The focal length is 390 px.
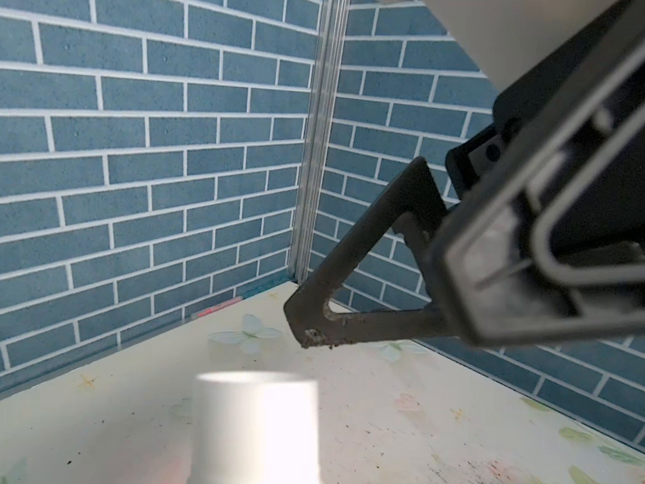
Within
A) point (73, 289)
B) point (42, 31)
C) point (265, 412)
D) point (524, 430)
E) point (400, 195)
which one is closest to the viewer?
point (265, 412)

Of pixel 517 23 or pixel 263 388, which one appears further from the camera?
pixel 517 23

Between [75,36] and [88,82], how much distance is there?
0.04 m

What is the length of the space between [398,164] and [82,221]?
0.51 meters

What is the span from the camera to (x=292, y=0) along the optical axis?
0.67 m

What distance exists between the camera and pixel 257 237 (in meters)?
0.76

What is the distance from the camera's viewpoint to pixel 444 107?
0.68 metres

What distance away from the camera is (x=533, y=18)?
4.81 inches

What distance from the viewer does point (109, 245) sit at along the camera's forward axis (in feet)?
1.64

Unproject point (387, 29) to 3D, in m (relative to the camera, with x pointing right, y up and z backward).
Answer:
(0.092, 0.304, -0.704)

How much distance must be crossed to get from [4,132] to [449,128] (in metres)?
0.60

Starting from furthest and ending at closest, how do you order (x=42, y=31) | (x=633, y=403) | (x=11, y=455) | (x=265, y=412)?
(x=633, y=403) → (x=42, y=31) → (x=11, y=455) → (x=265, y=412)

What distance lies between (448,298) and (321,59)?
74.7cm

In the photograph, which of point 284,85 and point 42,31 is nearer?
point 42,31

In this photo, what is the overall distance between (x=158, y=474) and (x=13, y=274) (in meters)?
0.28

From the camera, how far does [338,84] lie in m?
0.77

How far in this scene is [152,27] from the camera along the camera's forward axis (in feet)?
1.58

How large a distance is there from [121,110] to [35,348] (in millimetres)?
309

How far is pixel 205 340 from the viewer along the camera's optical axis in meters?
0.57

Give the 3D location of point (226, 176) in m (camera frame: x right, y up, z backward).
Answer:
(-0.162, 0.096, -0.646)

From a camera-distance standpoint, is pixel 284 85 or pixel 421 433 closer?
pixel 421 433

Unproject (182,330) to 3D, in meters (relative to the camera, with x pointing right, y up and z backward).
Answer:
(-0.225, -0.132, -0.583)

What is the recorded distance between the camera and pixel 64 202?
0.44 m
